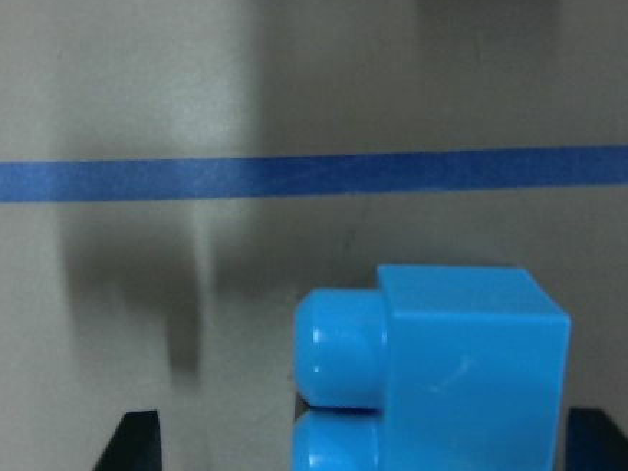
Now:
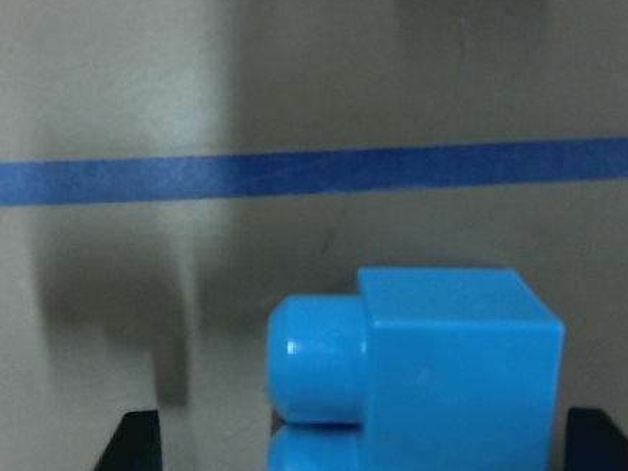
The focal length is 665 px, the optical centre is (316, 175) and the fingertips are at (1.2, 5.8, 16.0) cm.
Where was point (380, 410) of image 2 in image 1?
[399, 396]
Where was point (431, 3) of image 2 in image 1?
[449, 17]
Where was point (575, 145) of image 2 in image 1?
[583, 152]
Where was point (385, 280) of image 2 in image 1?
[404, 276]
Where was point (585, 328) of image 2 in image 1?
[591, 324]
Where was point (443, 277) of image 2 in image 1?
[458, 273]
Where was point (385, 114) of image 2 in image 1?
[405, 120]
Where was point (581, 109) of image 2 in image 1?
[589, 118]
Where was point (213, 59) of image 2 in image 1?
[245, 68]
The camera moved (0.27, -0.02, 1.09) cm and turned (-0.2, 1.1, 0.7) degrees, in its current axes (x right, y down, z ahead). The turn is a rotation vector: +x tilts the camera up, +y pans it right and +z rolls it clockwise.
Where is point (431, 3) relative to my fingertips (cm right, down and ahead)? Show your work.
Same point in image 1: (449, 17)
Lens distortion: small, but the point shifts too little to triangulate reliably
Estimated depth ≈ 14.7 cm
Right of the camera = (x - centre x) · depth / focal length = (431 - 316) · 14.7 / 665 = 2.5 cm
Down from the camera = (y - centre y) · depth / focal length = (3 - 175) · 14.7 / 665 = -3.8 cm
Offset = (right, down, depth) - fingertips = (2.5, -3.8, 14.7) - (1.2, 5.8, 16.0) = (1.3, -9.6, -1.3) cm
If I closed now, would that point be between the fingertips? no
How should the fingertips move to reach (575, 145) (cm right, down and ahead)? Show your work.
Same point in image 1: (583, 152)
Lens distortion: small
With the camera's turn undone = (583, 152) rotated by (0.2, -1.1, -0.7) degrees = (568, 147)
Shift in x = 568 - 575 = -7 px, too small to triangulate
Estimated depth ≈ 15.6 cm
Right of the camera = (x - centre x) · depth / focal length = (575 - 316) · 15.6 / 665 = 6.1 cm
Down from the camera = (y - centre y) · depth / focal length = (145 - 175) · 15.6 / 665 = -0.7 cm
Offset = (right, down, depth) - fingertips = (6.1, -0.7, 15.6) - (1.2, 5.8, 16.0) = (4.9, -6.5, -0.4) cm
If I closed now, would that point be between the fingertips? no
